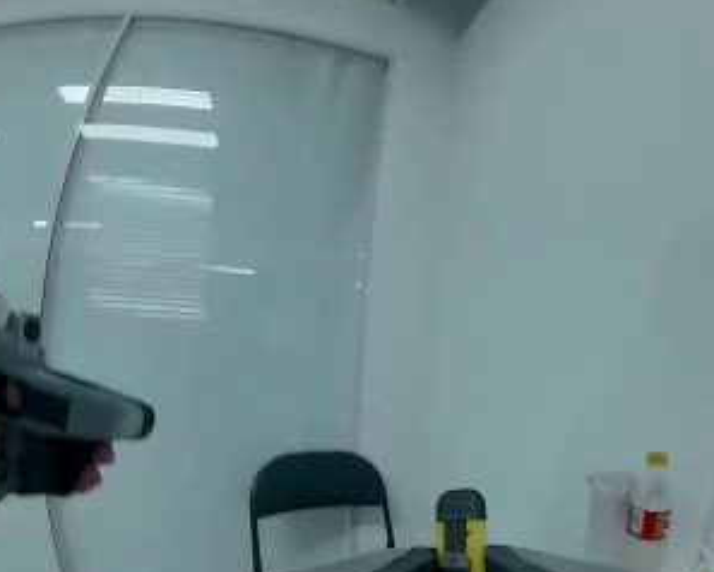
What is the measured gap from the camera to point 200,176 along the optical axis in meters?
1.376

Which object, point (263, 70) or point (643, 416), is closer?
point (643, 416)

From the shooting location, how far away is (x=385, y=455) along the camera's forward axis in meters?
1.258

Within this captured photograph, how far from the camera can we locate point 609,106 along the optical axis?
633 mm

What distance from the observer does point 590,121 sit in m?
0.689

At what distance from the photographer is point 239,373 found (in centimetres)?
126.7

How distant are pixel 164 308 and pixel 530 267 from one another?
1.174 m

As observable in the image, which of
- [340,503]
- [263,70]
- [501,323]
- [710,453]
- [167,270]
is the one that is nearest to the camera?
[710,453]

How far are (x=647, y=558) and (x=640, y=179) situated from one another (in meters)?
0.649

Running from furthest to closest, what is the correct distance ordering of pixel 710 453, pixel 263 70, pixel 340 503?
1. pixel 263 70
2. pixel 340 503
3. pixel 710 453

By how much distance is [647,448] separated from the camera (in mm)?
394

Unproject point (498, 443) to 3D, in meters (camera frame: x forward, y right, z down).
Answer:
(0.804, 0.346, 0.394)

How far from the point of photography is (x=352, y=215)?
144.5 cm

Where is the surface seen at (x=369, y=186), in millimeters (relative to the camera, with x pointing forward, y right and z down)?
(1480, 39, -394)

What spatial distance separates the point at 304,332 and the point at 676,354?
3.763 ft

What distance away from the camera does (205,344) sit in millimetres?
1271

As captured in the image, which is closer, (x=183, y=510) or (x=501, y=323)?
(x=501, y=323)

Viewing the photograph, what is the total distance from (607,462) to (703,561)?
0.249m

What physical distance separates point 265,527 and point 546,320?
118.8cm

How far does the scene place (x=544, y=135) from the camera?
0.852m

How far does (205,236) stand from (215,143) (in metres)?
0.366

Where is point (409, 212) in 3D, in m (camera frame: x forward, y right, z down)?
(1.469, 0.202, -0.296)

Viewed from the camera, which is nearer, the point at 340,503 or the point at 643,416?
the point at 643,416
